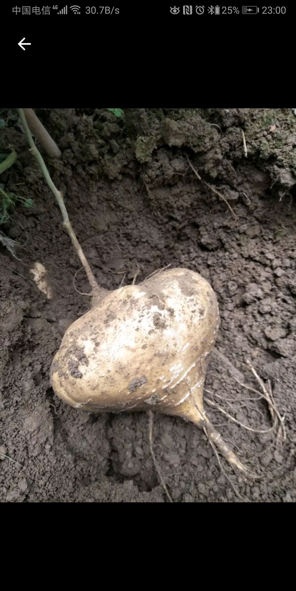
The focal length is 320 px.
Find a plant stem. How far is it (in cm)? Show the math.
Pixel: (61, 204)
Edge pixels: (18, 109), (96, 293)
Size in pixels = sqrt((96 - 18)**2 + (293 - 109)**2) = 200 px
Physical size ~ 16.0 cm
Distance from the camera = focal length * physical size / size in pixels = 320 * 16.0 / 200 = 25.6 cm
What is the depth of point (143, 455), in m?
0.26
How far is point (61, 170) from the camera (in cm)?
26.8
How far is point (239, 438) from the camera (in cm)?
25.6
